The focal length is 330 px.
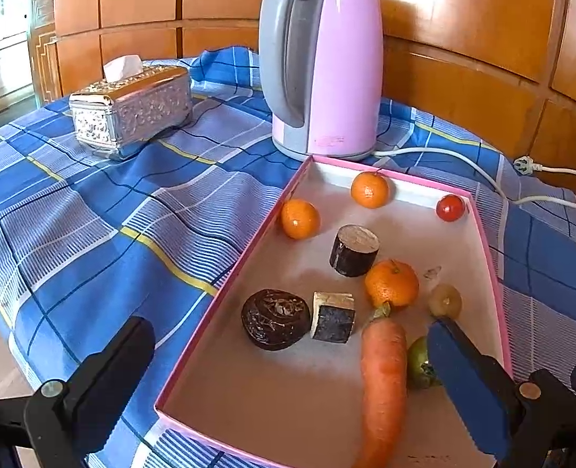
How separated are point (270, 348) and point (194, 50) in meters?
0.722

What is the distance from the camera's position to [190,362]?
0.165 metres

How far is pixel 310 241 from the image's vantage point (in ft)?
0.931

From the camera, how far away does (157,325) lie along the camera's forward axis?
20.5cm

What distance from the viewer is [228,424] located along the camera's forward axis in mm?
157

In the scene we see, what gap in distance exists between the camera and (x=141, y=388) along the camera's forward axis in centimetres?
17.1

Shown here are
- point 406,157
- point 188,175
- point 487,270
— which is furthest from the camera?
point 406,157

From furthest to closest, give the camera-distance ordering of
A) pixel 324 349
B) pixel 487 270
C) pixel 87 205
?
pixel 87 205
pixel 487 270
pixel 324 349

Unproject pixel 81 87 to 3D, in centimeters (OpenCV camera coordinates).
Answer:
(-77.1, -53.7, 94.8)

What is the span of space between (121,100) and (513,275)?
0.506m

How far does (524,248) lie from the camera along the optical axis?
0.304m

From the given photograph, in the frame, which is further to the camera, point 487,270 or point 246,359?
point 487,270

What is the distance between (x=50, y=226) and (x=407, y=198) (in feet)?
1.268

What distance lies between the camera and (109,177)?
364 mm

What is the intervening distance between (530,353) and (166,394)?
265mm

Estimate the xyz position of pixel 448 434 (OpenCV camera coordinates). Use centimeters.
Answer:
(9.6, 12.2, 15.2)

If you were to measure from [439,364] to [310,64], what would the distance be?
322mm

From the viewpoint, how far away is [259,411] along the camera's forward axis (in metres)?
0.165

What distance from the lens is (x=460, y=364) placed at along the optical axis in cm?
8.4

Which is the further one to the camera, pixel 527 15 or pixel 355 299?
pixel 527 15

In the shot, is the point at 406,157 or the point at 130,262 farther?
the point at 406,157

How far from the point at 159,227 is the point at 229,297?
0.369ft

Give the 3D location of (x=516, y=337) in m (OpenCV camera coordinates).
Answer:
(0.188, 0.088, 0.212)
